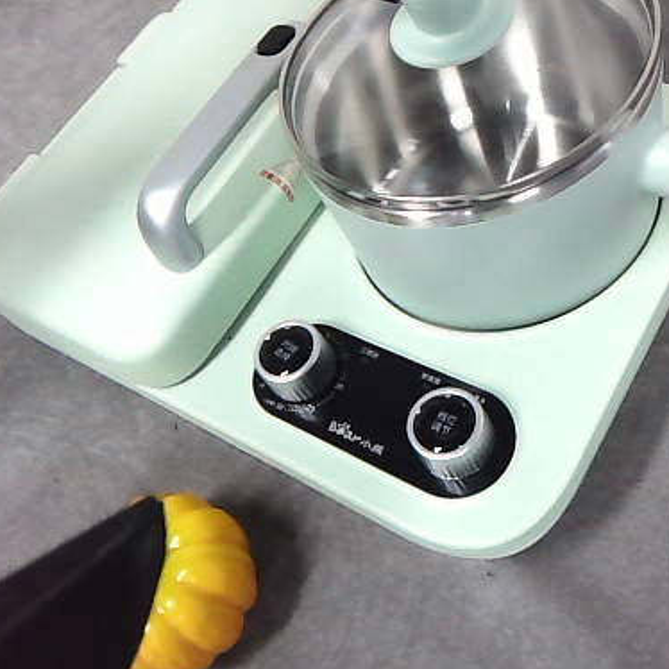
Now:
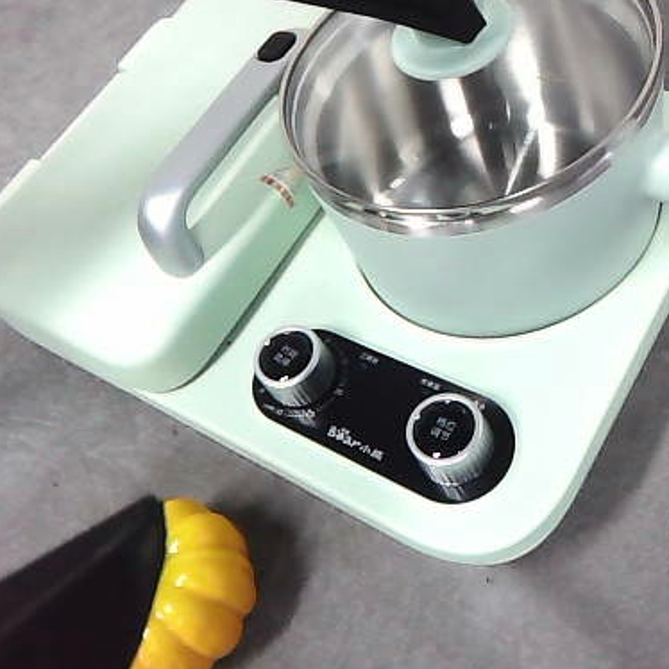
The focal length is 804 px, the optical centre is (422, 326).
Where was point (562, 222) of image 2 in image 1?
[561, 213]
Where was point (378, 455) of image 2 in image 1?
[379, 449]
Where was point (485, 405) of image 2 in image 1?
[486, 399]
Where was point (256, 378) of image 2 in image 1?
[257, 373]
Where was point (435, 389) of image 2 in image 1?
[436, 383]
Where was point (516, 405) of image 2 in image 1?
[516, 399]
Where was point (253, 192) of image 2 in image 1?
[253, 186]
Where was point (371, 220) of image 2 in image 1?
[370, 212]
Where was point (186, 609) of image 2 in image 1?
[187, 604]
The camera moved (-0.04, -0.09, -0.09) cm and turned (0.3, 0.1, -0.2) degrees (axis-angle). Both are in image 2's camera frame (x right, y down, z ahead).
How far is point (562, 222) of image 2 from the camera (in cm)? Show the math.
Match in image 1: (561, 213)
Lens distortion: small
Without the rotation = (561, 213) rotated by (-0.3, -0.1, 0.2) degrees = (560, 218)
Disparity in y = 218 − 222 = -4 px, too small to triangulate
Estimated depth ≈ 30.9 cm
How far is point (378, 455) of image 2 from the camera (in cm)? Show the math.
Match in image 1: (379, 449)
Lens distortion: small
Without the rotation = (379, 449) rotated by (-0.3, -0.1, 0.2) degrees = (377, 453)
Disparity in y = 453 − 455 = -2 px, too small to triangulate
Estimated depth ≈ 34.9 cm
